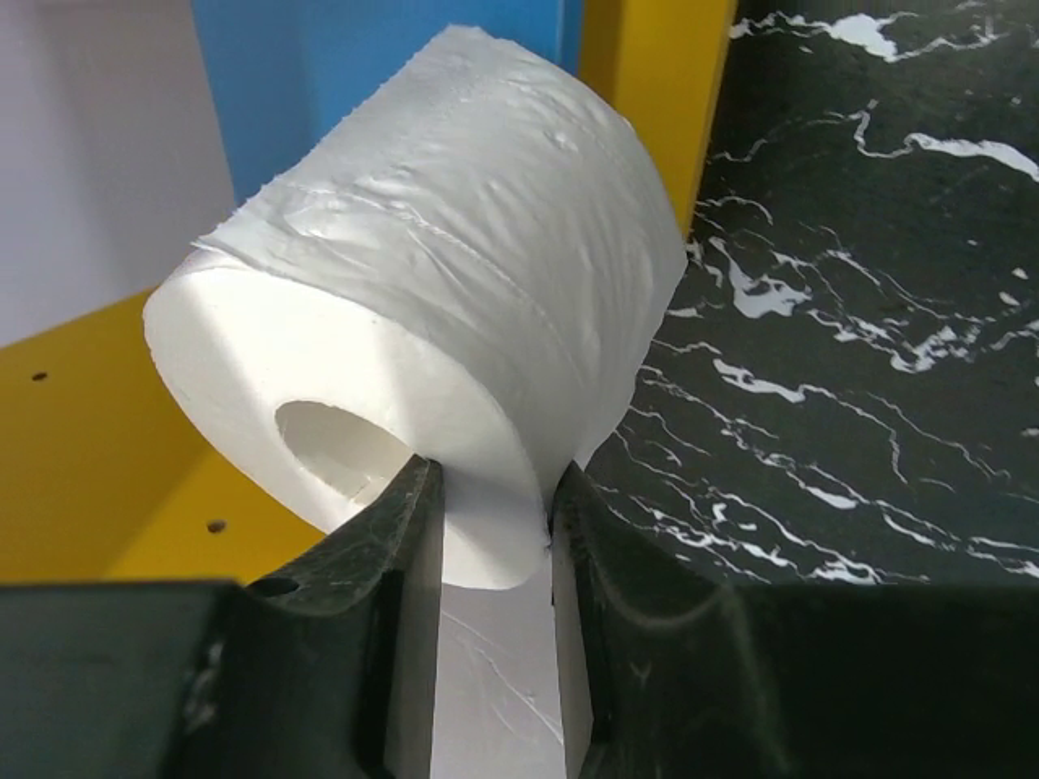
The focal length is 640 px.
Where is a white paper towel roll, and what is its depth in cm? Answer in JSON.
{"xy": [445, 291], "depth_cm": 11.5}
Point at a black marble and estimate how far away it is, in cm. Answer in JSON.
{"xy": [832, 426], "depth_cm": 34.9}
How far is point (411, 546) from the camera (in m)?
0.093
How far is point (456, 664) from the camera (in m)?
0.475
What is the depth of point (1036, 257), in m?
0.258
